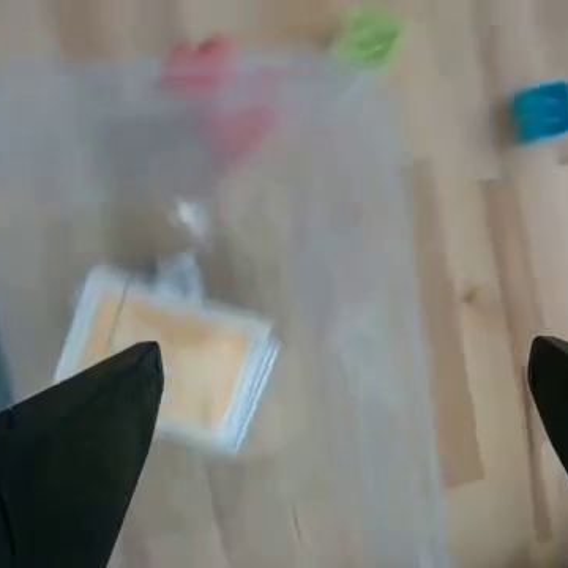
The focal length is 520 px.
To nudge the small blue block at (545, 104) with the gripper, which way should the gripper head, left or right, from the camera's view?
right
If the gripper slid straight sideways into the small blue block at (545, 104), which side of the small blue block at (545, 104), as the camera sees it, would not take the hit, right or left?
right
